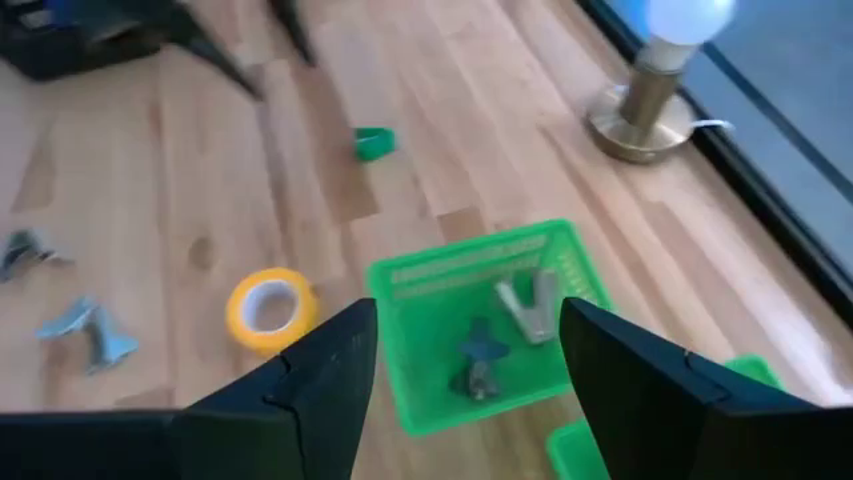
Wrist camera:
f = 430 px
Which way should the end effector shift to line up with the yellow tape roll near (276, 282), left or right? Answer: Left
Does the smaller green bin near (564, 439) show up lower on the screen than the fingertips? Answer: Yes
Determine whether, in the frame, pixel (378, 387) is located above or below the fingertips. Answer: Below
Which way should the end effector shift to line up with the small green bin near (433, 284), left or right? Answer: Left
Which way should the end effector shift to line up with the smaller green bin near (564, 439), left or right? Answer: Right
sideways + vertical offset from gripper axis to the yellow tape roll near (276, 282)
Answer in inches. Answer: 5.1 in left; 3.4 in down
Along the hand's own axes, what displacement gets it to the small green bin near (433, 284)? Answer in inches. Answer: 0.5 in left; 3.5 in down; 7.7 in forward
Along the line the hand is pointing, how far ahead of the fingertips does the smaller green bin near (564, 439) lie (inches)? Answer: Approx. 4.0 in
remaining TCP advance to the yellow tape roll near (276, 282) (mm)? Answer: Approx. 196 mm
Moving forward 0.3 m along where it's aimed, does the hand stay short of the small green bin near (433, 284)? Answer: No
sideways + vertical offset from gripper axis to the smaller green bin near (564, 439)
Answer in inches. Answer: 2.6 in right; 5.7 in down
